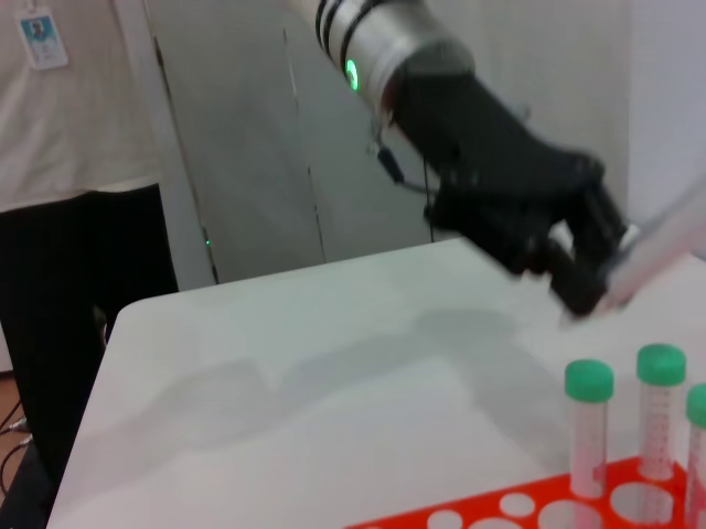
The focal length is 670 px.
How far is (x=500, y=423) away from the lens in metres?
0.502

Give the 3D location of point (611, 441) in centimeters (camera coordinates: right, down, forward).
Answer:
(17.7, 12.3, 47.4)

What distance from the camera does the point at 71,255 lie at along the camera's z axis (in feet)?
3.986

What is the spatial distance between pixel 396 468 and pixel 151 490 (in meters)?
0.175

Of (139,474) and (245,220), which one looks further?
(245,220)

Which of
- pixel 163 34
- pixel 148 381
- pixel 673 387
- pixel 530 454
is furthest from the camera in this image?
pixel 163 34

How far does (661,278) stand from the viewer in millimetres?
687

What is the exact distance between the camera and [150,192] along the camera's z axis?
130.5 centimetres

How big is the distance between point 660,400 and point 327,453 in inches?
9.99

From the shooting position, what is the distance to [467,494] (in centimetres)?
44.0

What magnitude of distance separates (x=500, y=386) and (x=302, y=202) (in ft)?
5.341

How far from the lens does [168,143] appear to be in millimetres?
1944

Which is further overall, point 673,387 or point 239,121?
point 239,121

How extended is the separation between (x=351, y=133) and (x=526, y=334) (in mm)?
1512

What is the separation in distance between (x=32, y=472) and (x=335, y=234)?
1078mm

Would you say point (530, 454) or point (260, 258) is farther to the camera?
point (260, 258)

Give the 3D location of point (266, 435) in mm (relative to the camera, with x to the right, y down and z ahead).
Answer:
(-73, 133, 523)

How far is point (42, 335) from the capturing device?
123.4 centimetres

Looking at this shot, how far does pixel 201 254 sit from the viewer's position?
210.6cm

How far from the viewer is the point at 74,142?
113.9 centimetres

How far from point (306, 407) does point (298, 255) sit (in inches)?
64.96

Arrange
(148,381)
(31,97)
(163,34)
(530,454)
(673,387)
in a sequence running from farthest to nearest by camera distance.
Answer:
(163,34), (31,97), (148,381), (530,454), (673,387)

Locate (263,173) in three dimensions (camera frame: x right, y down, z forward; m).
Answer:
(-0.302, -0.289, 2.074)
